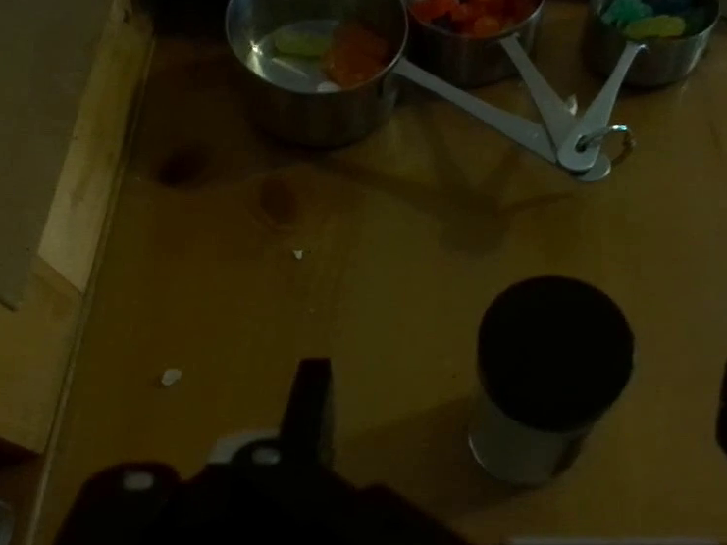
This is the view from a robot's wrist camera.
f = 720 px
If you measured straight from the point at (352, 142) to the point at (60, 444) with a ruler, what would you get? Roughly 0.190 m.
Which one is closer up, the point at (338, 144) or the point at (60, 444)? The point at (60, 444), it seems.
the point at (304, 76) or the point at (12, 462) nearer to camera The point at (12, 462) is nearer.
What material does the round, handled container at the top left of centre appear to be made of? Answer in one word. Metal
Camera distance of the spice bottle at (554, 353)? Around 0.181 m.
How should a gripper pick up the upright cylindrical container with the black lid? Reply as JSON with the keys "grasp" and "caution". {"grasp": "close the fingers around opposite sides of the cylinder", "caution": "keep it upright and squeeze gently so it does not slip or tip"}
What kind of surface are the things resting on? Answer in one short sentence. They are resting on a brown wooden surface.
